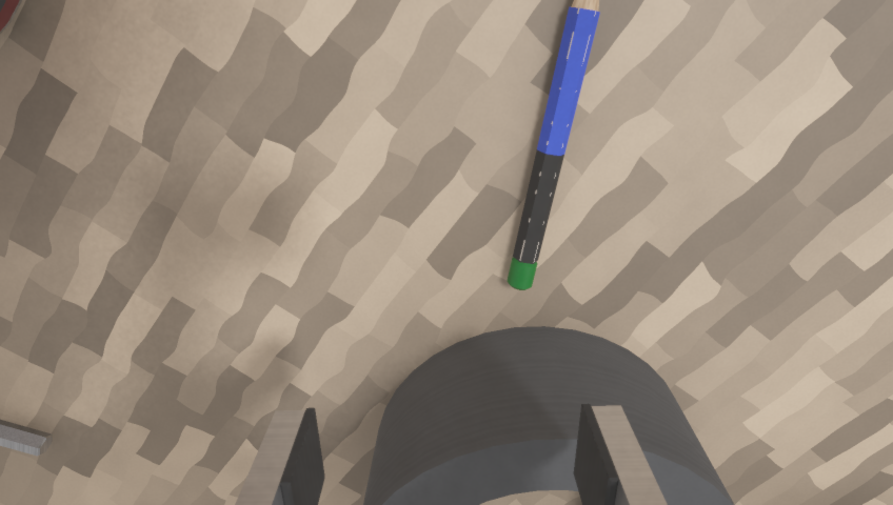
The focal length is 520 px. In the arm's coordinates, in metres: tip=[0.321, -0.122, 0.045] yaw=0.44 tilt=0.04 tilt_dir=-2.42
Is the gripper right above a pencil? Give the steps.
Pencil: pixel (553, 139)
Where the gripper would land: (453, 292)
Gap right in the image: about 0.026 m
Gap up in the image: about 0.048 m
Image right, in the arm's axes = (cos(yaw), sin(yaw)) = (cos(0.44), sin(0.44)) = (0.905, 0.426)
Image up, in the arm's axes = (-sin(yaw), cos(yaw)) = (-0.426, 0.905)
Move = gap right * image right + gap up * image up = 0.026 * (0.905, 0.426) + 0.048 * (-0.426, 0.905) = (0.003, 0.055) m
Target = tip + move = (0.321, -0.122) + (0.003, 0.055) = (0.324, -0.067) m
Length of the move = sqrt(0.003^2 + 0.055^2) = 0.055 m
Lined up (within 0.02 m)? 0.055 >= 0.02, so no
